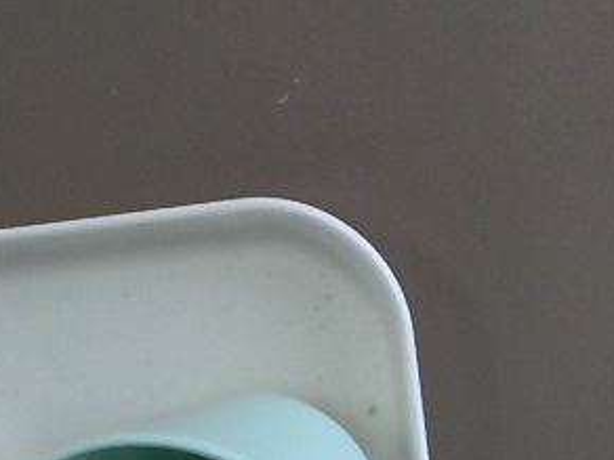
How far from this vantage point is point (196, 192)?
0.23 meters

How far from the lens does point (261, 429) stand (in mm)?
219

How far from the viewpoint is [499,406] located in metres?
0.23

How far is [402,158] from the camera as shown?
227mm

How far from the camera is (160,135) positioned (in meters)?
0.23

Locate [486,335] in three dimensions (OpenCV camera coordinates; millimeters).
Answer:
(42, 25, 229)

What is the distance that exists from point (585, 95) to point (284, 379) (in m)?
0.10

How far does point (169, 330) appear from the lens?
23.8 centimetres

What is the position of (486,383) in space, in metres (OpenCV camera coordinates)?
(0.042, 0.036, 0.230)

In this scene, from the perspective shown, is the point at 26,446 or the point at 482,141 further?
the point at 26,446

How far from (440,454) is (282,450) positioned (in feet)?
0.14

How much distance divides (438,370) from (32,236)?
0.10 metres

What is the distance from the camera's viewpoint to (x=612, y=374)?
0.742 ft

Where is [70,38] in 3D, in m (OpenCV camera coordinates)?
(-0.058, -0.047, 0.235)

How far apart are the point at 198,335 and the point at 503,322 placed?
2.87 inches

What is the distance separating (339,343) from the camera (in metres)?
0.23

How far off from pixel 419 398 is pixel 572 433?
0.119 feet

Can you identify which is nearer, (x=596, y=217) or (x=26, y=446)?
(x=596, y=217)

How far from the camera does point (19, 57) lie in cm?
23.7

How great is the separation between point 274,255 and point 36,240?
0.196 feet
